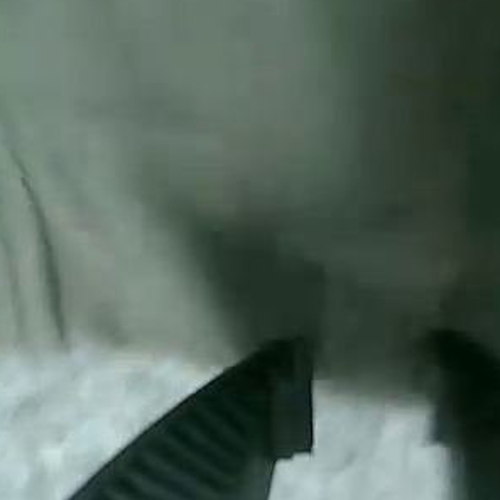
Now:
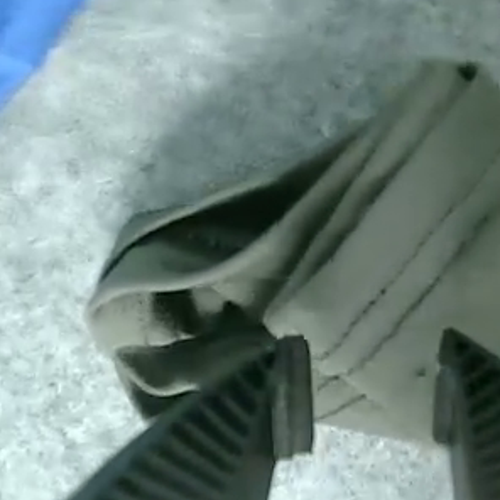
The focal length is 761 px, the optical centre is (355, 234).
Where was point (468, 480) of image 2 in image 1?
on the gripper
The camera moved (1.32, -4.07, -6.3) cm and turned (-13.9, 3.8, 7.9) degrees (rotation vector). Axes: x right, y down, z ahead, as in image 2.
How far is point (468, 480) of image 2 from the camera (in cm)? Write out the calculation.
Match in image 1: it moves with the camera, so can't triangulate
Depth ≈ 9.5 cm
